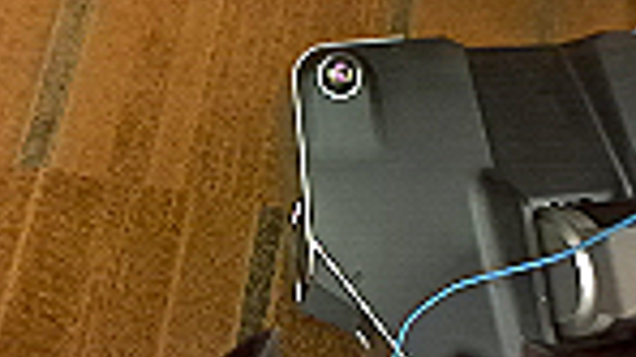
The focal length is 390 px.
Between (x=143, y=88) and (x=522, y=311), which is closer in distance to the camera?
(x=522, y=311)

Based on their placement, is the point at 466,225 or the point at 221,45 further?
the point at 221,45

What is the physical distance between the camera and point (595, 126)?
50.6cm

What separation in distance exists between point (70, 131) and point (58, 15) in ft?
0.74

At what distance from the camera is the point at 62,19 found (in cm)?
74.6

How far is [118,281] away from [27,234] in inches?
6.60

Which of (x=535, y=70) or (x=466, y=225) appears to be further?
(x=535, y=70)

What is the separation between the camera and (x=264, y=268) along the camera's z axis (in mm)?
714

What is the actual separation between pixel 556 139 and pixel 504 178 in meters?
0.10

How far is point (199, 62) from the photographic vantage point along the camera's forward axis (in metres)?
0.76

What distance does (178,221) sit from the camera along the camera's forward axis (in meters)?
0.72

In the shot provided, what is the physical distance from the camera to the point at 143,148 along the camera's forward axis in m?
0.72

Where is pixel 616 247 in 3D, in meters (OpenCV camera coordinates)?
(0.247, 0.057, 0.312)

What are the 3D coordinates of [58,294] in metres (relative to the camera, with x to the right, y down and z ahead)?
(-0.435, 0.195, 0.671)

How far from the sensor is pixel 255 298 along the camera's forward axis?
706 mm

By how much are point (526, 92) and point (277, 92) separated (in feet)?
1.42

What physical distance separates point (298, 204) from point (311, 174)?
0.04 meters

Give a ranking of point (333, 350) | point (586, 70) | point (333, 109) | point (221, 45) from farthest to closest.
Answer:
point (221, 45)
point (333, 350)
point (586, 70)
point (333, 109)

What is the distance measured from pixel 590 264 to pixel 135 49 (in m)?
0.78

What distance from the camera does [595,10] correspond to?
2.757ft

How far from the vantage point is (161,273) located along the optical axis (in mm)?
707

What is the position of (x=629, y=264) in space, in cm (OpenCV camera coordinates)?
(25.2, 7.0, 30.4)

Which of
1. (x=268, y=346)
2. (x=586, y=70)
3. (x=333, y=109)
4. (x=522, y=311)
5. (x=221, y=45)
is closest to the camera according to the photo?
(x=268, y=346)
